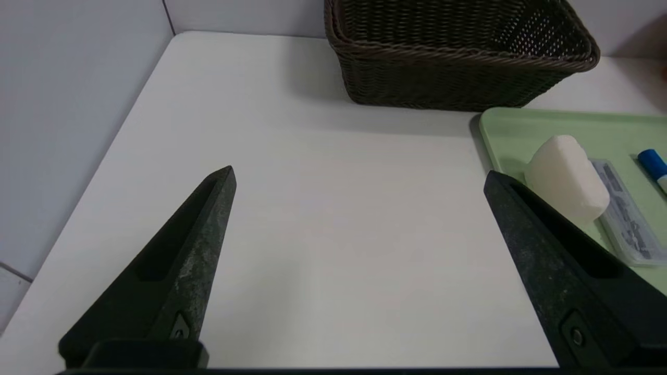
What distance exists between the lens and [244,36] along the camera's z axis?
1.698ft

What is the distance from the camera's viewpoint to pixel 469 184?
14.25 inches

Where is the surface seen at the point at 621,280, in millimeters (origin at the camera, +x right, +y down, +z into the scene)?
(65, 20, 74)

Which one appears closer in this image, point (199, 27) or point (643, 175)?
point (643, 175)

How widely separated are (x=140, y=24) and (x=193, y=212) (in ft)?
1.479

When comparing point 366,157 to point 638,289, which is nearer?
point 638,289

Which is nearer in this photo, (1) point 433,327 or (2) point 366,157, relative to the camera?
(1) point 433,327

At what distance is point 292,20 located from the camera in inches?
19.88

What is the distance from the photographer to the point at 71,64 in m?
0.310

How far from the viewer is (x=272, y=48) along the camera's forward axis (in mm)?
502

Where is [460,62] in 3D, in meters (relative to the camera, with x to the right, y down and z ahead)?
(0.128, -0.128, 0.336)

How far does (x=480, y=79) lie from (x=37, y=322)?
1.532 feet

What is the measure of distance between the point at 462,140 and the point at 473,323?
21.6 centimetres

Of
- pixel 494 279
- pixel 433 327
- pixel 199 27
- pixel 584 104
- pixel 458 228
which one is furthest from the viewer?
pixel 199 27

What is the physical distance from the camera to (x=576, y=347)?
77 millimetres

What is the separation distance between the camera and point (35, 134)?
27.3cm

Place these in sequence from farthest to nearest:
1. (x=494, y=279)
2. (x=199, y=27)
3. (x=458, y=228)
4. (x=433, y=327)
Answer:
1. (x=199, y=27)
2. (x=458, y=228)
3. (x=494, y=279)
4. (x=433, y=327)

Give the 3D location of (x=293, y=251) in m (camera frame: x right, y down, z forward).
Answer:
(-0.036, 0.056, 0.303)

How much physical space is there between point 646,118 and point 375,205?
39.2cm

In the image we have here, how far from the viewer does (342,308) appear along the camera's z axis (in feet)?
0.903

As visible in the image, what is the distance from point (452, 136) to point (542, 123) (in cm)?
12.7

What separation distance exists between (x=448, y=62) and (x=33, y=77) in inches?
14.46

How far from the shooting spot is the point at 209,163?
0.360 meters
